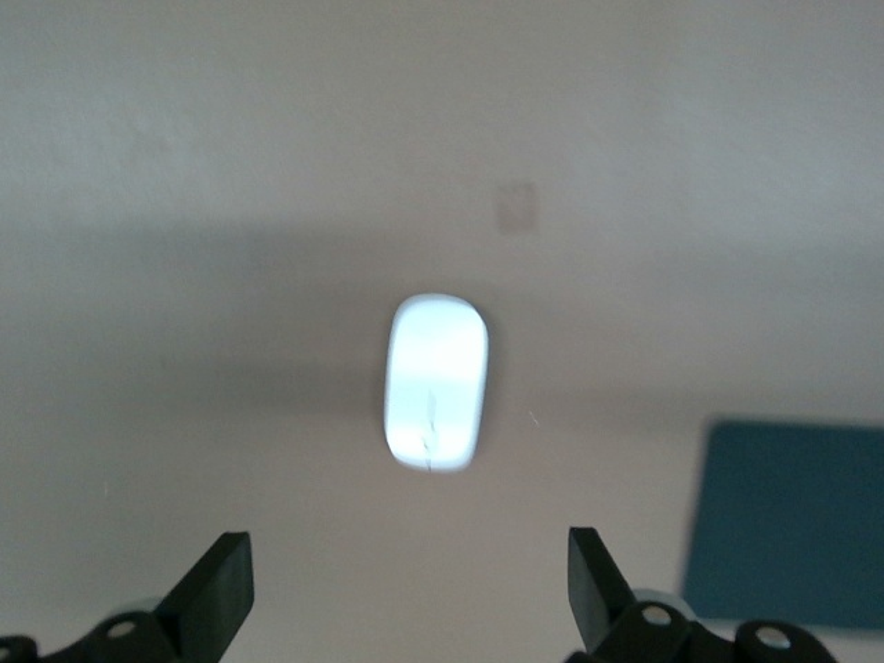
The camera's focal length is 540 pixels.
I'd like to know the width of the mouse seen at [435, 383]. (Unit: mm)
~65 millimeters
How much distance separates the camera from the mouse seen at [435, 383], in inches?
~13.6 inches
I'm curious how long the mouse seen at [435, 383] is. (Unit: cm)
~11.8 centimeters
